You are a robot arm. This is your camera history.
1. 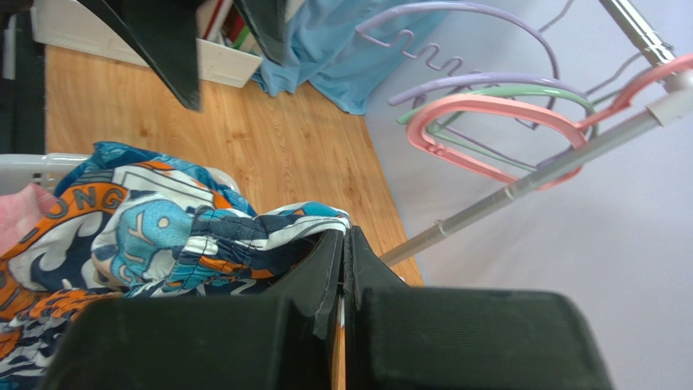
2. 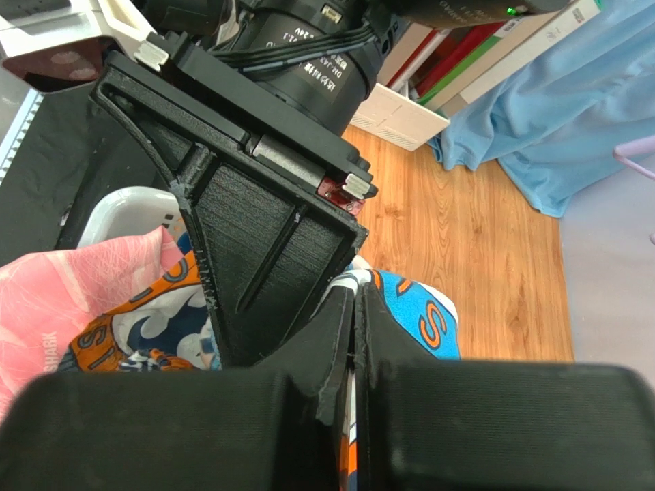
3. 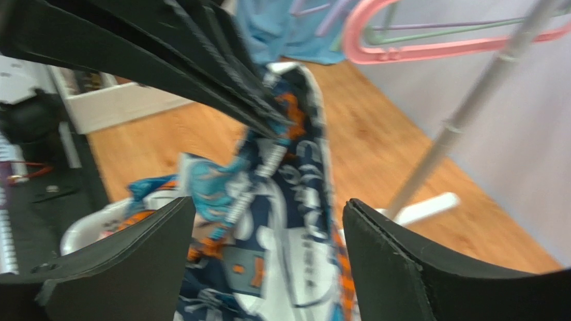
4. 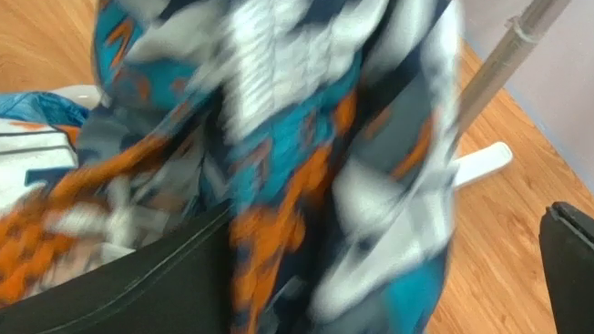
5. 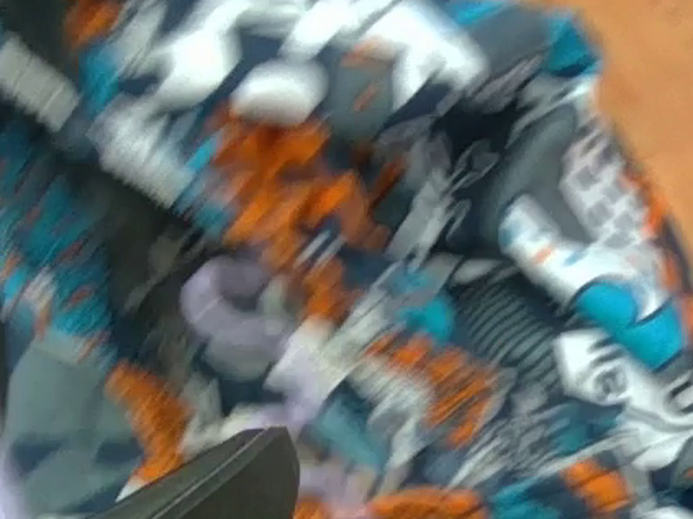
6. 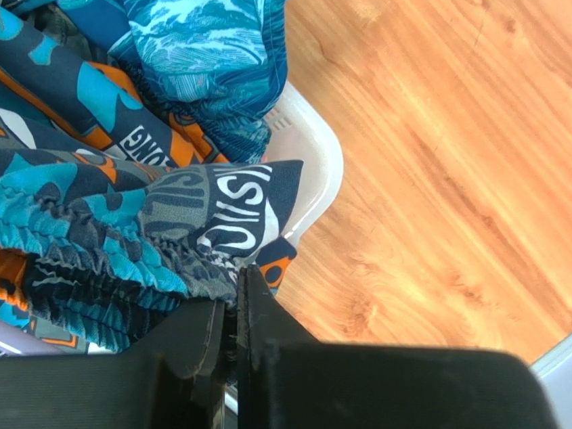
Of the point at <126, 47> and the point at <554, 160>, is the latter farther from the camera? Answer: Yes.
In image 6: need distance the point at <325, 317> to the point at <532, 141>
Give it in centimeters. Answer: Around 23.5 cm.
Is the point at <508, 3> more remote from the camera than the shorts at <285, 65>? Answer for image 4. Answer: Yes.
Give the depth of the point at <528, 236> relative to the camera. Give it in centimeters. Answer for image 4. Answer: Around 65.8 cm.
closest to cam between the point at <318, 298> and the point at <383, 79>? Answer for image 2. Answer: The point at <318, 298>.
